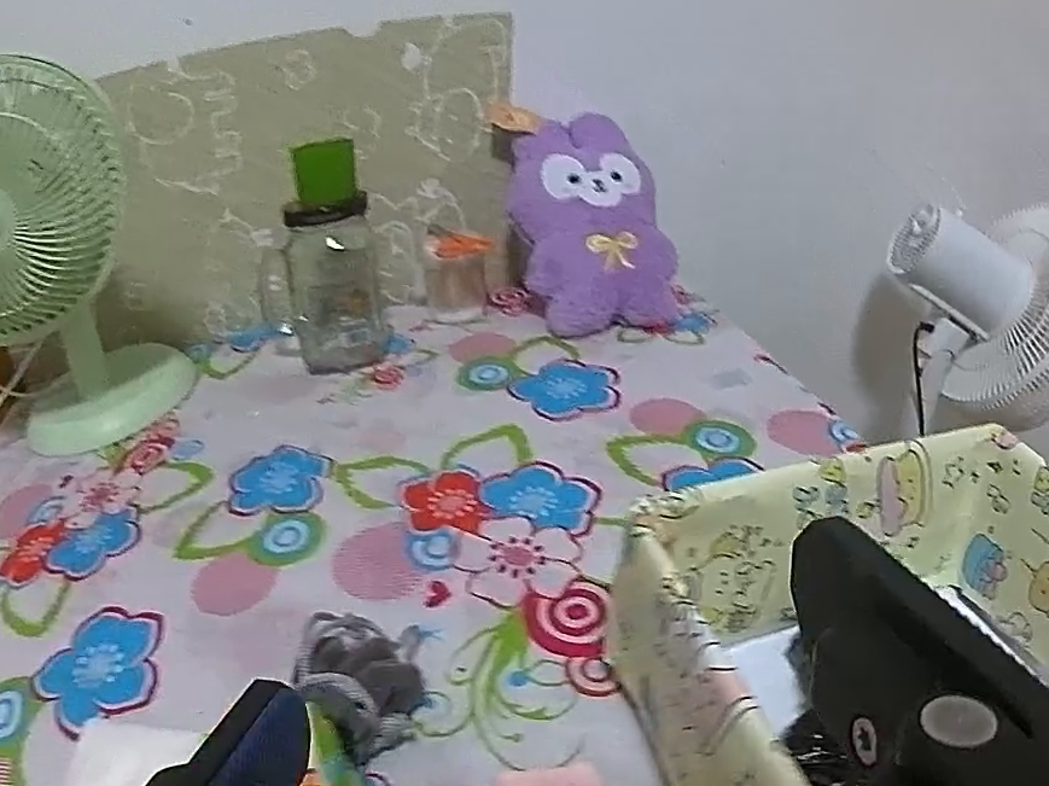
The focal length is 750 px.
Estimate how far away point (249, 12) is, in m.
0.52
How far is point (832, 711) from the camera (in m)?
0.08
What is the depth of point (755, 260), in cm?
83.2
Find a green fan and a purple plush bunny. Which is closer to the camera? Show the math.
Green fan: pixel (31, 163), depth: about 34.5 cm
Purple plush bunny: pixel (581, 201), depth: about 62.0 cm
Depths: 34.5 < 62.0
Answer: green fan
